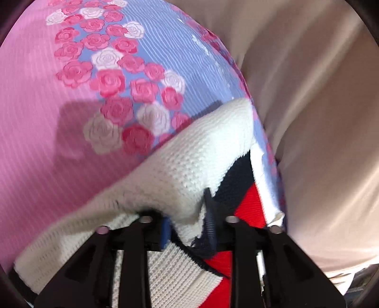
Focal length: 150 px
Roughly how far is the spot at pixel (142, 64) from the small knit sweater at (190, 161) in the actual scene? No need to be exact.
13 cm
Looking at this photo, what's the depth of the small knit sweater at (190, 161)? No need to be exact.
11 cm
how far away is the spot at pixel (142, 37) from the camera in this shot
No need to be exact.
15 cm
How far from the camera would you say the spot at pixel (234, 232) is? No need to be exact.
7 cm
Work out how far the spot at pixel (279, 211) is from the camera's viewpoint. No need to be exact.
31 cm
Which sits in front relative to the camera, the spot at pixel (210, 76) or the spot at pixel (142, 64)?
The spot at pixel (142, 64)
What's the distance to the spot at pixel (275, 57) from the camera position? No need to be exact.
23 cm
